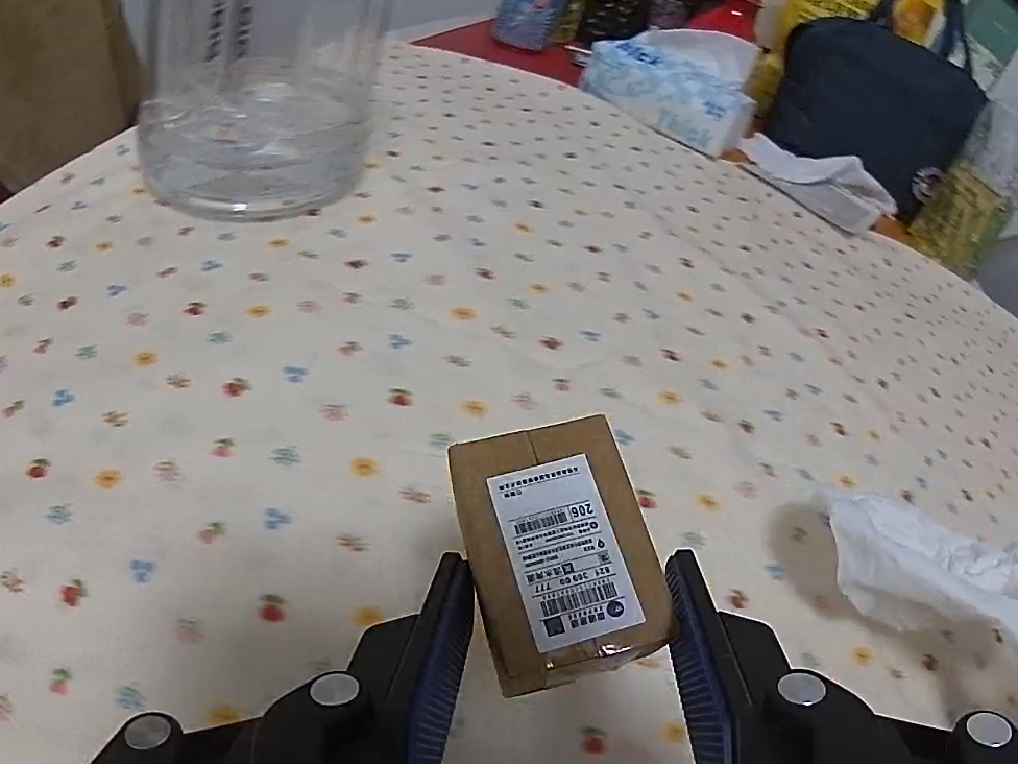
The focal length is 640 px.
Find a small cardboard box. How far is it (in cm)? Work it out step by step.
Pixel: (573, 595)
Edge pixels: (528, 430), (592, 670)
Size in pixels = sqrt((592 - 528)^2 + (670 - 430)^2) = 248 px
Real size: about 4.5 cm
Distance = focal length * real size / size in pixels = 640 * 4.5 / 248 = 11.6 cm
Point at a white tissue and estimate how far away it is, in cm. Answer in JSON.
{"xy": [909, 571], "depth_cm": 17.0}
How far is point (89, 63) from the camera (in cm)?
31.4
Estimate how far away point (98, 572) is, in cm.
13.3
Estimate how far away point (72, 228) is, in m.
0.214
